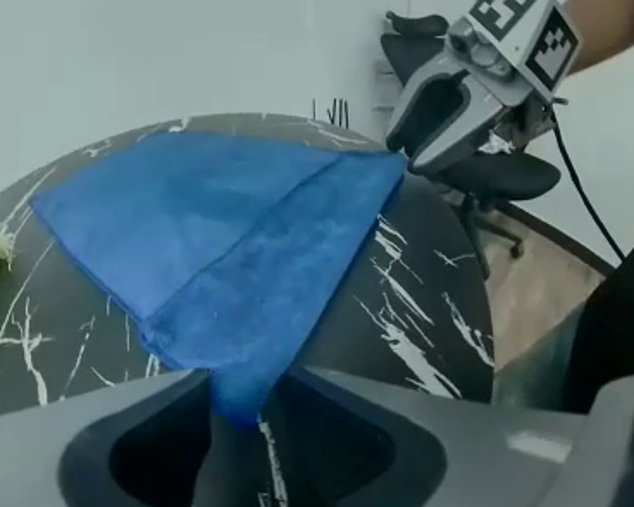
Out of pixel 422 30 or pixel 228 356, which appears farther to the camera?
pixel 422 30

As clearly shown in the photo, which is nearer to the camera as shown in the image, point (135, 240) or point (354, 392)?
point (354, 392)

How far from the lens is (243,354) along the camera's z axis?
12.0 cm

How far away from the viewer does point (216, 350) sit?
11.8 cm

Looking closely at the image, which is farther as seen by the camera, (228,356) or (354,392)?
(228,356)

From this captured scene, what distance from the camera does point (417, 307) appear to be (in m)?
0.163

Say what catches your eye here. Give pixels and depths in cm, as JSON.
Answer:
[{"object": "towel", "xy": [224, 238], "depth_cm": 16.8}]

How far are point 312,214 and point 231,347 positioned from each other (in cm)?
11.3

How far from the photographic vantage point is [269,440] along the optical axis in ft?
0.338

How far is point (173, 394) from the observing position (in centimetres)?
6.6

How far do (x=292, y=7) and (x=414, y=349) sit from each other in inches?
51.34

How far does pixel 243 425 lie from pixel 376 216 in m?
0.184

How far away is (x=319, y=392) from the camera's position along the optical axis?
0.078 metres

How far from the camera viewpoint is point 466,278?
0.597 ft

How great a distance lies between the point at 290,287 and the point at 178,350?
71 mm

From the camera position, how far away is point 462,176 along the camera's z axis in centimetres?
106.4

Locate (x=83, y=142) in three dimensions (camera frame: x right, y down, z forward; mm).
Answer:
(-740, -375, 582)

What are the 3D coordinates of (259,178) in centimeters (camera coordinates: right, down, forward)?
(-5.1, -6.9, 22.7)
